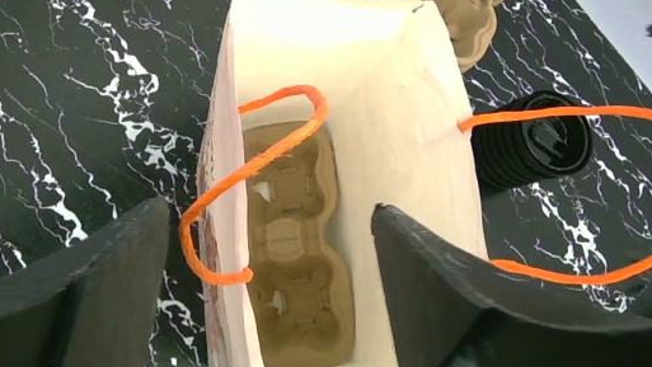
> How far ahead of the fingertips is the bag at x=373, y=62, measured along the gripper's pointing direction? No need to be exact.
roughly 18 cm
> How far ahead of the fingertips, along the approach axis, is the brown cup carrier at x=299, y=288? No need to be exact.
roughly 11 cm
> I need to line up with the bag at x=373, y=62. How far sideways? No need to be exact.
right by 6 cm
> Do I correct left or right to get aligned with the brown cup carrier at x=299, y=288?
right
